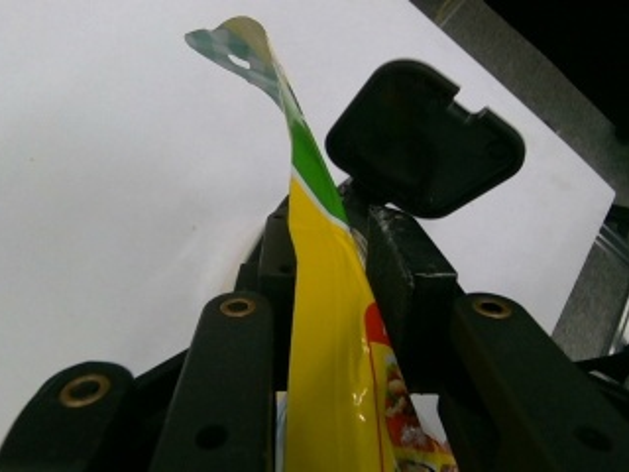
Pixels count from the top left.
**Question:** Please compare the spot at 504,156 and the spot at 478,38 and say which is nearer to the camera.
**Answer:** The spot at 504,156

**Question:** Which is nearer to us in this shot, the spot at 228,203 or the spot at 348,63?
**Answer:** The spot at 228,203

**Question:** Let me know the depth of the spot at 350,136. Report lengths in centimeters. Round it.
**Answer:** 20 centimetres

**Question:** Tell me the distance from the camera to the spot at 323,91. Report lengths in centimeters. Round it.
**Answer:** 34 centimetres

**Question:** Let me know the depth of the spot at 28,152. Report lengths in centimeters. Round it.
**Answer:** 25 centimetres

**Question:** If I drew a straight line from the spot at 323,91 to the spot at 478,38, how long would it be (centimeters)? Round it.
**Answer:** 120 centimetres

